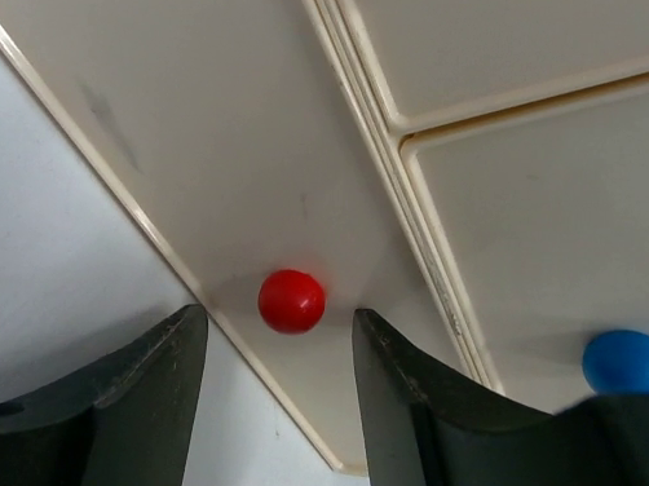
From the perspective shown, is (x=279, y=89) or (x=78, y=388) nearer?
(x=78, y=388)

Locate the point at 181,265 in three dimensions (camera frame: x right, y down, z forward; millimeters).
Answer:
(-43, 7, 151)

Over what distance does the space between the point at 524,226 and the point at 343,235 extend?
0.139 feet

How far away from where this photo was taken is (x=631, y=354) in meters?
0.125

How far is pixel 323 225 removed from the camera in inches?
5.07

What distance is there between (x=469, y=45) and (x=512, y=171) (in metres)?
0.028

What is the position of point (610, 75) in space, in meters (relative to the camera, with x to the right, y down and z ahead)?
(0.051, -0.030, 0.092)

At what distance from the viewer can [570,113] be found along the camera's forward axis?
9.8 cm

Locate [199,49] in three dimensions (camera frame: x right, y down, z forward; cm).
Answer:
(-2.6, -4.1, 10.6)

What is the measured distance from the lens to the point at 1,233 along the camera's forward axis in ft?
0.361

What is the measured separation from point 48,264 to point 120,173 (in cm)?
3.0

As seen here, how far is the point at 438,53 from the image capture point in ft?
0.315

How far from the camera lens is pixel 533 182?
10.9 centimetres

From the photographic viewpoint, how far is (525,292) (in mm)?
128

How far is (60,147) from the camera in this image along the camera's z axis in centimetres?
12.6

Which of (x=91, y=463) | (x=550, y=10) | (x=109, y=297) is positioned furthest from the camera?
(x=109, y=297)

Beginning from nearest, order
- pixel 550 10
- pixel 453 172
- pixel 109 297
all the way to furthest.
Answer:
pixel 550 10
pixel 453 172
pixel 109 297

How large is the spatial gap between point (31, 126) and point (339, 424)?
0.484 ft

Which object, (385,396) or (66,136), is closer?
(385,396)

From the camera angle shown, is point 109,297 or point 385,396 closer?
point 385,396

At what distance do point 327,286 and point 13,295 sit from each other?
0.078 m

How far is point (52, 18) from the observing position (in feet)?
0.357
